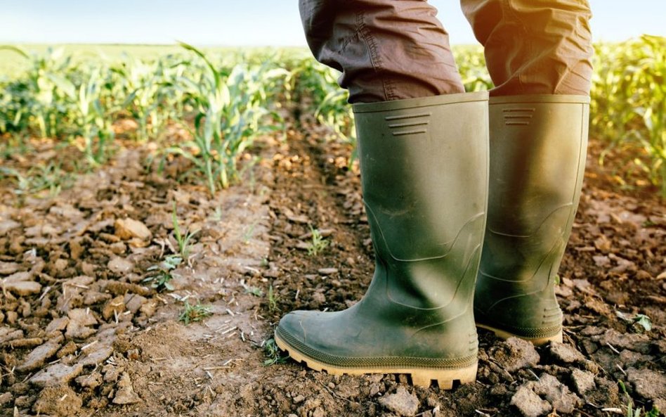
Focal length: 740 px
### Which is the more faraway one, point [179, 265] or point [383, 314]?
It's point [179, 265].

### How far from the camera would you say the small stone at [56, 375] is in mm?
Approximately 1095 millimeters.

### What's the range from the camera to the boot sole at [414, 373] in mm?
Its depth is about 1069 millimeters.

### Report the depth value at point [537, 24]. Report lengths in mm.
Looks like 1056 millimeters.

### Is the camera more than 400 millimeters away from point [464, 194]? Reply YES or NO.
YES.

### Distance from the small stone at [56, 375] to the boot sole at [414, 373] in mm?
I'd say 530 millimeters.

